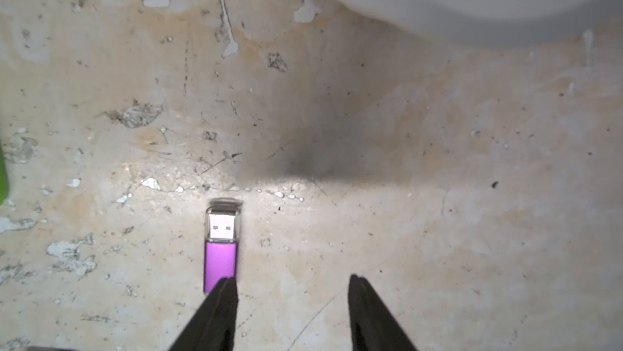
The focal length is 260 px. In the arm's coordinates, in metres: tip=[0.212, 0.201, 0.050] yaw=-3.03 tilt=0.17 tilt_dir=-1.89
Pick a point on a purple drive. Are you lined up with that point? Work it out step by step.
Purple drive: at (223, 214)
Going straight down, the gripper lands at: (278, 221)
Gap right in the picture ≈ -0.027 m
Gap up in the picture ≈ 0.008 m
Picture right, in the arm's axes = (cos(yaw), sin(yaw)) = (cos(-3.03), sin(-3.03)) = (-0.994, -0.111)
Picture up, in the arm's axes = (-sin(yaw), cos(yaw)) = (0.111, -0.994)
Move = gap right × picture right + gap up × picture up = -0.027 × (-0.994, -0.111) + 0.008 × (0.111, -0.994) = (0.028, -0.005) m
Target = tip + move = (0.212, 0.201) + (0.028, -0.005) = (0.240, 0.196) m
Length of the move = √(0.028² + (-0.005)²) = 0.028 m
Lined up (within 0.02 m)? 0.028 ≥ 0.02, so no
